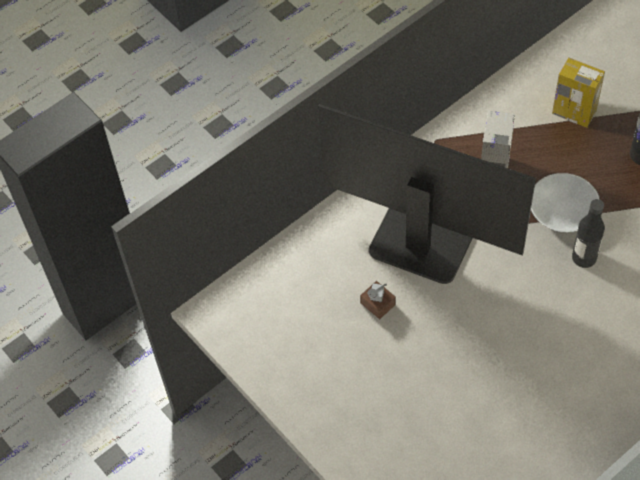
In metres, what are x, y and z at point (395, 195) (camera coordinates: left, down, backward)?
(-0.175, -0.103, -3.141)

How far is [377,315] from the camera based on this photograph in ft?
10.392

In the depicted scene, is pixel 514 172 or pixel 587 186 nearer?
pixel 514 172

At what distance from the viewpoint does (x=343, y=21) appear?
4741mm

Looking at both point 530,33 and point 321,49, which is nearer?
point 530,33

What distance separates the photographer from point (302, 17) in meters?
4.758

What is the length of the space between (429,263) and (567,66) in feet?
1.975

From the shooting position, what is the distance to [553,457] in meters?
2.980

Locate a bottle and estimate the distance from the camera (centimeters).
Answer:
[589,236], 310.6 centimeters

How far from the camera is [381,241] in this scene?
10.745ft

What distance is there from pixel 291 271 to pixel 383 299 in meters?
0.245

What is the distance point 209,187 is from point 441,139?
61.5 centimetres

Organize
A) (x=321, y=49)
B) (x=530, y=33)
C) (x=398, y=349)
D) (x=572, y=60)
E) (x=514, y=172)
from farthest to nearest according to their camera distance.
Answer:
(x=321, y=49) > (x=530, y=33) > (x=572, y=60) > (x=398, y=349) > (x=514, y=172)

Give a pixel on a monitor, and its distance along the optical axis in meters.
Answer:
(426, 192), 3.022 meters

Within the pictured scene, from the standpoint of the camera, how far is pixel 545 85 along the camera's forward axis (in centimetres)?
351.2

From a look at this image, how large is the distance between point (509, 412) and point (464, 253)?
0.418 m

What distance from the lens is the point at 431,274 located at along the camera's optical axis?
3221mm

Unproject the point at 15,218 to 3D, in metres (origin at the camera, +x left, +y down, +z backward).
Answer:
(0.980, -0.069, -4.370)

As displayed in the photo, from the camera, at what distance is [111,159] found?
358.6 cm
